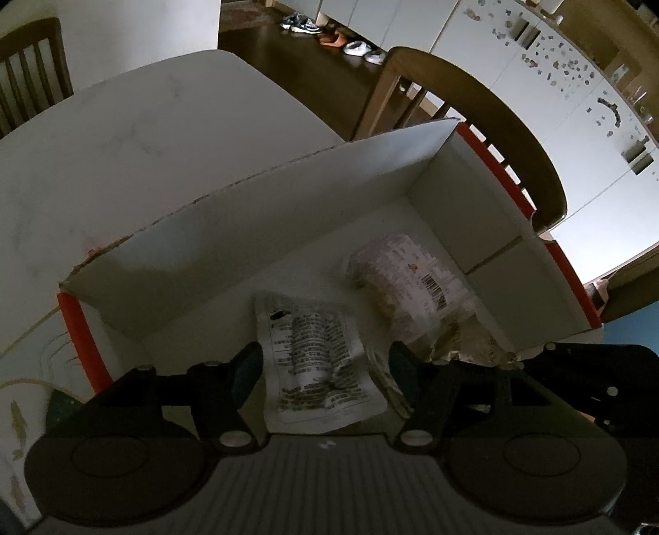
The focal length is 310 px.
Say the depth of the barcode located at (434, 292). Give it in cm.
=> Its depth is about 20.7 cm.
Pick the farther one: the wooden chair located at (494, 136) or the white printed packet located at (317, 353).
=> The wooden chair is more distant.
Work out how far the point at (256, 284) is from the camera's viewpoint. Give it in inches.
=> The point at (256, 284) sits about 8.9 in away.
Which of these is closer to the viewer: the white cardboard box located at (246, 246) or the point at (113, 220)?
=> Looks like the white cardboard box located at (246, 246).
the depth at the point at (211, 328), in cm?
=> It's about 20.6 cm away.
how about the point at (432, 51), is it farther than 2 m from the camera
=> no
